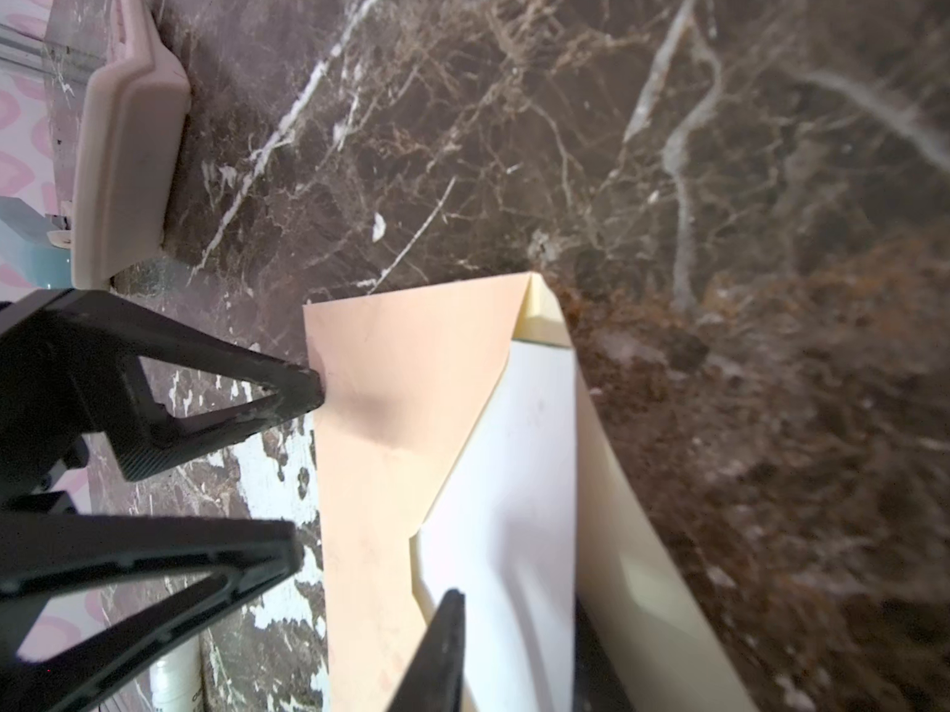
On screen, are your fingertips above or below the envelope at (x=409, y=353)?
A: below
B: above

A

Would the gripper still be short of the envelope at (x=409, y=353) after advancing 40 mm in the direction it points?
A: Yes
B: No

A

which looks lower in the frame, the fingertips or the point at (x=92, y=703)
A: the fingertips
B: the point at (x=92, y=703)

B

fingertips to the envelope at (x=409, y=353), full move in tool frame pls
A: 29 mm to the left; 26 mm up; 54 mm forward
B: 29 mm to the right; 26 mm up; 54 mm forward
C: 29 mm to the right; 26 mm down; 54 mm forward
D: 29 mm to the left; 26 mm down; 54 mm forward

A

